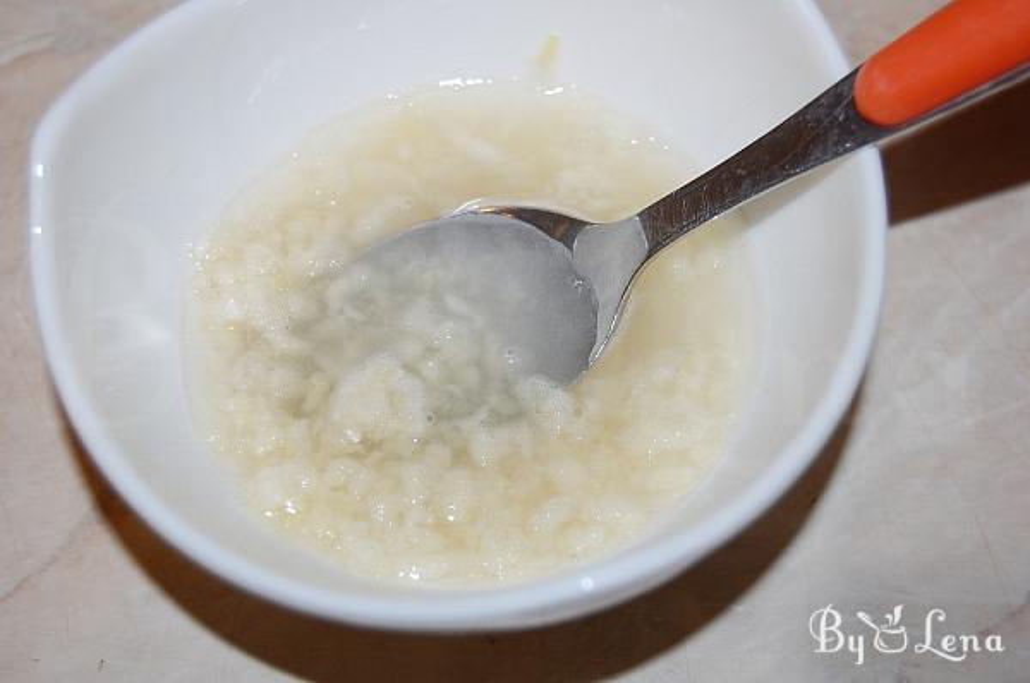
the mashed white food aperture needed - 82 mm
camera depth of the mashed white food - 284 mm
